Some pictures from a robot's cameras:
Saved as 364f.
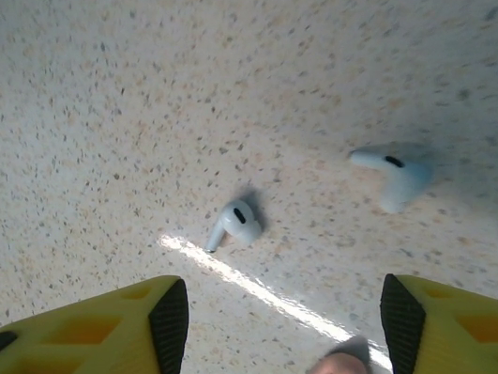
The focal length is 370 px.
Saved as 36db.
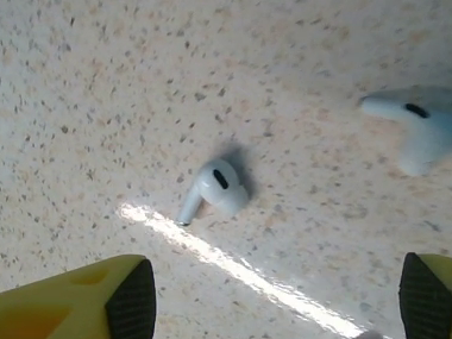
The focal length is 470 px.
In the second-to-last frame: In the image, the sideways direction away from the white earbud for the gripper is left.
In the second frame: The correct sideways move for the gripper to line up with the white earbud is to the right.
